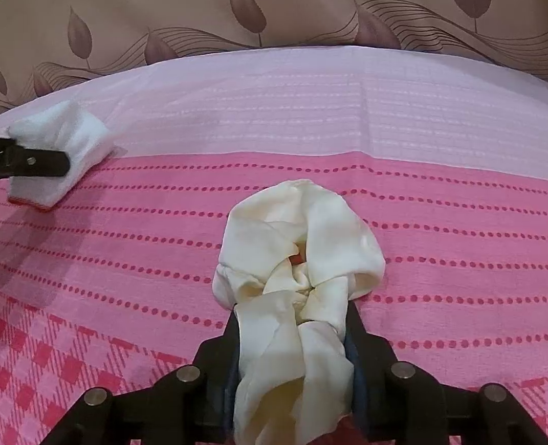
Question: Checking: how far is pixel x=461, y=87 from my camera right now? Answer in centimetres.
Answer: 25.7

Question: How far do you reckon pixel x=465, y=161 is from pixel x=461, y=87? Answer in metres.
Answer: 0.127

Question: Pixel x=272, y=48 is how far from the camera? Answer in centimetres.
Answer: 34.9

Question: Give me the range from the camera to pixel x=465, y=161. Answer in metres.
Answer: 0.192

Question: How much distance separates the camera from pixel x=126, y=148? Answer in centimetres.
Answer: 24.8

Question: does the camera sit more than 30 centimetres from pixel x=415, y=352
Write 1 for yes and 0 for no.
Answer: 0

